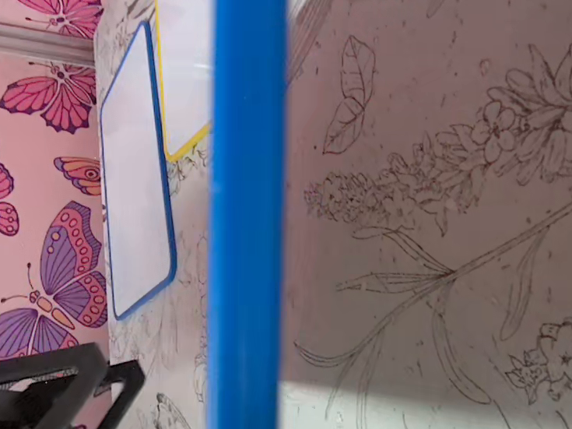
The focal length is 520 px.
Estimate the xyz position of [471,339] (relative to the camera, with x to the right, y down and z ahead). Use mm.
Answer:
(78, 50, 240)

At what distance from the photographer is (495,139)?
23.2 centimetres

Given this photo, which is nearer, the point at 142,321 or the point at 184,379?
the point at 184,379

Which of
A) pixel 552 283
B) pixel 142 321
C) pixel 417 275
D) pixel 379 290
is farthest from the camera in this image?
pixel 142 321

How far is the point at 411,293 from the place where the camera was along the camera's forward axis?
26.8 cm

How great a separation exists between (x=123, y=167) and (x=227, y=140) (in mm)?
651

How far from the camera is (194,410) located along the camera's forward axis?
474mm

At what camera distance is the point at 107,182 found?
2.372ft

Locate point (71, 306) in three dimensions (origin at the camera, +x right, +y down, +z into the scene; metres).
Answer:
(-0.327, 0.128, 0.768)

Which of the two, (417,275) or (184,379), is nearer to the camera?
(417,275)

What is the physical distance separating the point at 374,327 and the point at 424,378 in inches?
1.48

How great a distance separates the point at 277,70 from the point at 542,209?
0.19m

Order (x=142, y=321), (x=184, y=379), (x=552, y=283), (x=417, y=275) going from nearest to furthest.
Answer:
(x=552, y=283), (x=417, y=275), (x=184, y=379), (x=142, y=321)

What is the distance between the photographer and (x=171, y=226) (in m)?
0.53

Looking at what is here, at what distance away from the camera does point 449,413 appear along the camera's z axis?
0.25 metres

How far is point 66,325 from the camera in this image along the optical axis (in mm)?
756

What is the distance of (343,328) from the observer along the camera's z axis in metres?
0.31

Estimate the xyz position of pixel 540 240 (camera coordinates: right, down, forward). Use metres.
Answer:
(0.096, 0.009, 0.215)

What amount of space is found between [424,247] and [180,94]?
0.34 m

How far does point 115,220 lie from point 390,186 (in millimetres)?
500

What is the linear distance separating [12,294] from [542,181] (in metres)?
0.72

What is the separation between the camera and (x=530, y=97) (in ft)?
0.72
